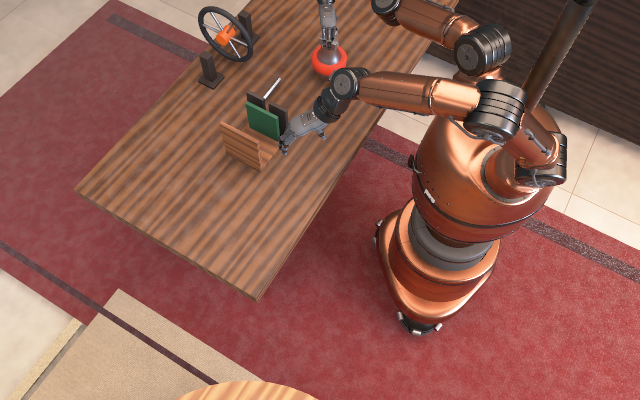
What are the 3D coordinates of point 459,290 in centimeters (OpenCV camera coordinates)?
(52.2, 33.8, 198.8)

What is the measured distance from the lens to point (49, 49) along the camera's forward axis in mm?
3053

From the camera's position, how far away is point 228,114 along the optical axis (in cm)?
184.8

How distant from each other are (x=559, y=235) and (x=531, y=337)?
1.751 ft

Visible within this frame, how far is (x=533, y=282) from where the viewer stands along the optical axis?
242.2 centimetres

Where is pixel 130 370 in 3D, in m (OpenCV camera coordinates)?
(-0.785, 0.706, 2.201)

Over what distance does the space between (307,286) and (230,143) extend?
0.933 m

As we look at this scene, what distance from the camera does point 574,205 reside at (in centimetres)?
264.0

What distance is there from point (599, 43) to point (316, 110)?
180.7 cm

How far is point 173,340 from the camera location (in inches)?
89.08

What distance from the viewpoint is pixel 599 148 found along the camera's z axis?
280.4cm

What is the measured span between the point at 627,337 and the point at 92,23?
3240mm

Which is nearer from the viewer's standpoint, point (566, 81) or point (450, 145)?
point (450, 145)

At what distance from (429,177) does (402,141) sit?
4.282 ft

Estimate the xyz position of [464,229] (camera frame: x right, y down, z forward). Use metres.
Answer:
(0.419, 0.086, 1.541)

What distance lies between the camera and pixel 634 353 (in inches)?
89.74

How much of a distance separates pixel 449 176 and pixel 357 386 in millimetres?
1156

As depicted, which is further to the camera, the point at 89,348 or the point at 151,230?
the point at 89,348

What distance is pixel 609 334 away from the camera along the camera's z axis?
7.598 ft

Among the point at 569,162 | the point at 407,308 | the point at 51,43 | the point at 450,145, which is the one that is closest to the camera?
the point at 450,145

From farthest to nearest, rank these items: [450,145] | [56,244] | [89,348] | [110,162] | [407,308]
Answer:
[56,244], [89,348], [407,308], [110,162], [450,145]

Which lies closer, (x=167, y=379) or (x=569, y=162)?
(x=167, y=379)

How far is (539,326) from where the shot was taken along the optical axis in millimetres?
2326
